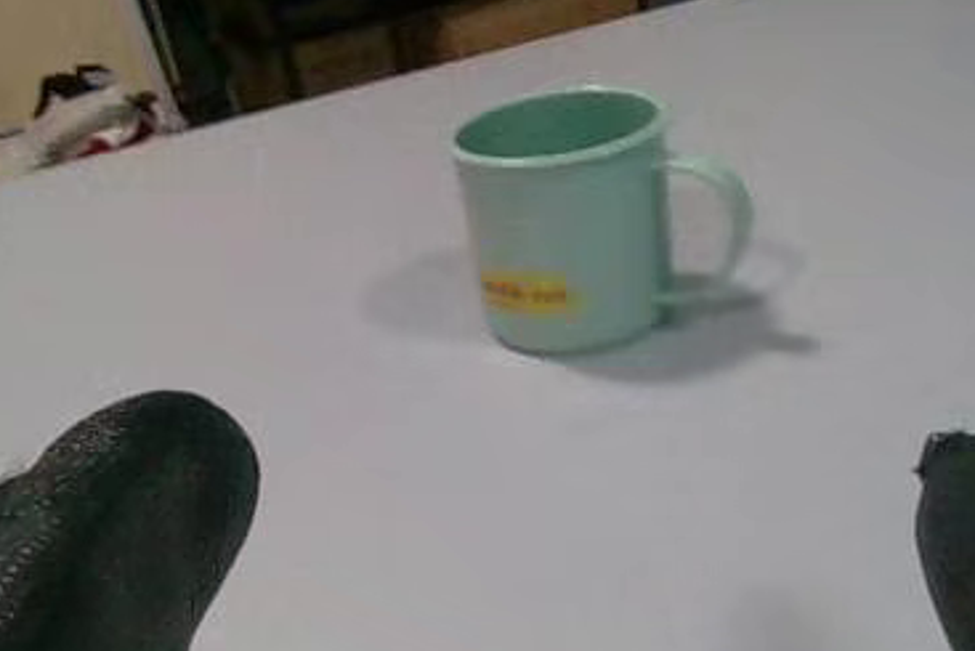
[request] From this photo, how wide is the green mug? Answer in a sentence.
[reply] It's about 9.3 centimeters across.
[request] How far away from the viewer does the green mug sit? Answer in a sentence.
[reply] The camera is 35.5 centimeters from the green mug.
